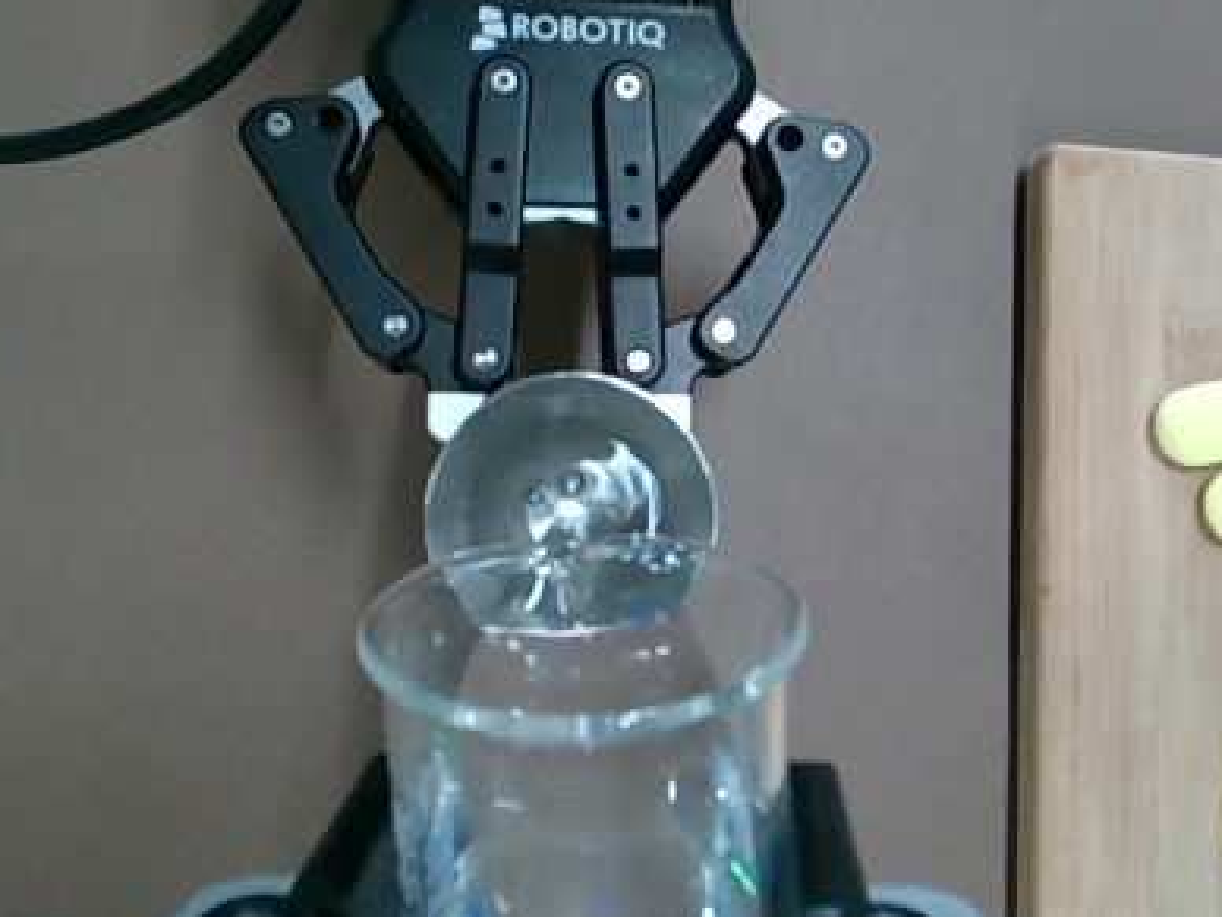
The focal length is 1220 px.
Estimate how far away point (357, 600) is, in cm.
32.9
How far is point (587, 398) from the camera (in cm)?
20.7
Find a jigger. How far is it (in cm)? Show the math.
Position in the image: (574, 499)
Edge pixels: (431, 470), (701, 453)
Apparent span = √((701 − 431)² + (470 − 453)²) = 271 px
Physical span ≈ 4.7 cm
Distance = focal length × physical span ÷ apparent span = 1220 × 4.7 ÷ 271 = 21.2 cm
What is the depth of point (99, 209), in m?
0.338
